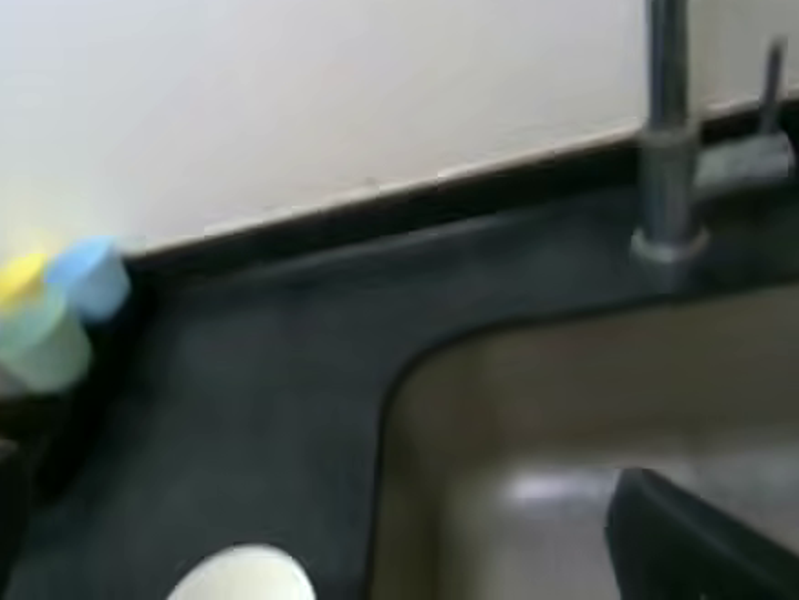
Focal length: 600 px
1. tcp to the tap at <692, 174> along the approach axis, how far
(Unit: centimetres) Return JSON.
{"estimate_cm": 31.4}
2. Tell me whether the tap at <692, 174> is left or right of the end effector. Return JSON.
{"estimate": "right"}
